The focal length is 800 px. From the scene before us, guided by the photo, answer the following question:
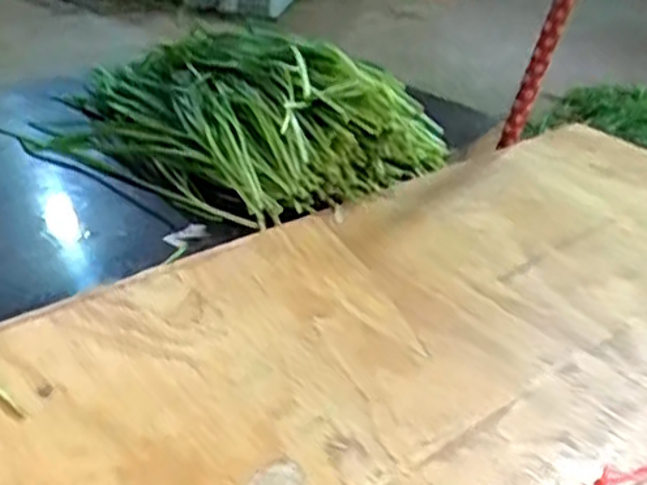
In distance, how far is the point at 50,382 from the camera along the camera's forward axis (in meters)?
0.57

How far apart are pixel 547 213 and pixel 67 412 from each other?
0.57 m

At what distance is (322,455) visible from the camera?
539 millimetres

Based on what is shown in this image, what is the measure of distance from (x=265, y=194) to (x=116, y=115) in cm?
28.9

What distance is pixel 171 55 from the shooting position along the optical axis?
1.04 meters

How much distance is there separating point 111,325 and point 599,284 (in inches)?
17.82

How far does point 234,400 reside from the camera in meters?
0.57

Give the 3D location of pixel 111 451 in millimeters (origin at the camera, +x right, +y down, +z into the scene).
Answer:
(-138, 136, 522)

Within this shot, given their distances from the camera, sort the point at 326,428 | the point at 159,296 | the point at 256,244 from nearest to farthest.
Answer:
the point at 326,428
the point at 159,296
the point at 256,244

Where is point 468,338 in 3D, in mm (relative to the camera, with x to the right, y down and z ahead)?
(121, 80, 669)

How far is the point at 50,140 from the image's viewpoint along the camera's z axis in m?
0.96

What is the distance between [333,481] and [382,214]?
375mm

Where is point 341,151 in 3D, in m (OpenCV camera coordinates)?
(0.018, -0.093, 0.828)

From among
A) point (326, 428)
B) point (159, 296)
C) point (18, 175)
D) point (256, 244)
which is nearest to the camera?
point (326, 428)

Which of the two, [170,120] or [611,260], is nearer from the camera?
[611,260]

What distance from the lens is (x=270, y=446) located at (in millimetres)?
541

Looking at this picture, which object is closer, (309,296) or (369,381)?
(369,381)

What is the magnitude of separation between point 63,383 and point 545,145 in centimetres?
68.7

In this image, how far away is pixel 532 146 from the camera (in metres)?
1.02

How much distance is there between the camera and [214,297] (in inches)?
26.81

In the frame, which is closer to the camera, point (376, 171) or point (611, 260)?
point (611, 260)

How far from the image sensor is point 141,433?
539 millimetres

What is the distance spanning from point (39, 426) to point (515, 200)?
568 millimetres
